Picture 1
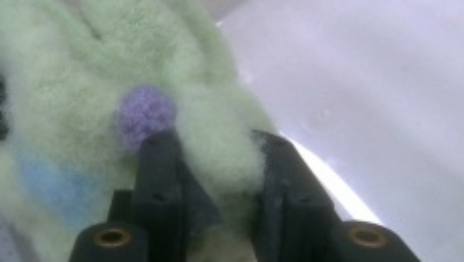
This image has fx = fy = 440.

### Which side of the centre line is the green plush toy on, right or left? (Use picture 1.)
left

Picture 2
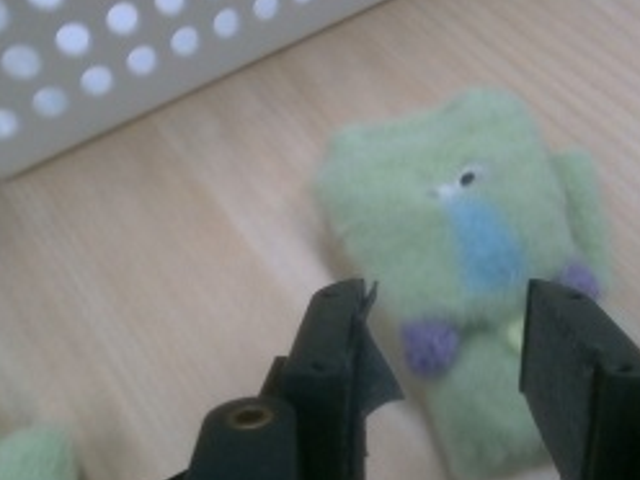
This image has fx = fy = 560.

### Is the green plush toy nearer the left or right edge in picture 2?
right

